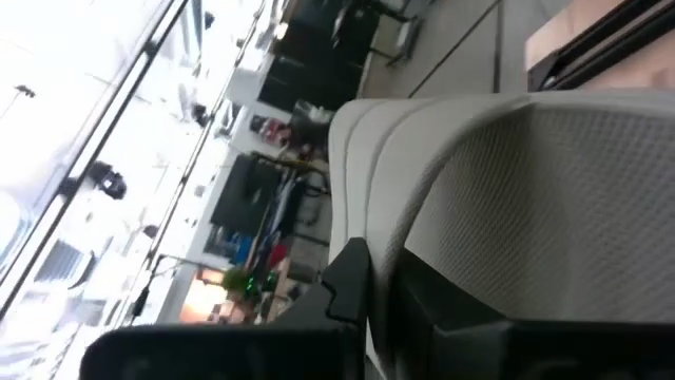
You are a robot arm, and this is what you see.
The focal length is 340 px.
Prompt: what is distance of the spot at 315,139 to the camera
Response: Approx. 4.25m

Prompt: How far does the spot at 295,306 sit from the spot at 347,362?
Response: Approx. 0.03m

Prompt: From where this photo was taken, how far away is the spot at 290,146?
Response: Approx. 4.21m

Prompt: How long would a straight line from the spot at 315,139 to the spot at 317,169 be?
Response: Approx. 1.30m

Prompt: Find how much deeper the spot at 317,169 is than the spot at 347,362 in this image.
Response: Approx. 3.00m

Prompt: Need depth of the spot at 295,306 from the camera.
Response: Approx. 0.06m

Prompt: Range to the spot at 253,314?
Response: Approx. 2.99m

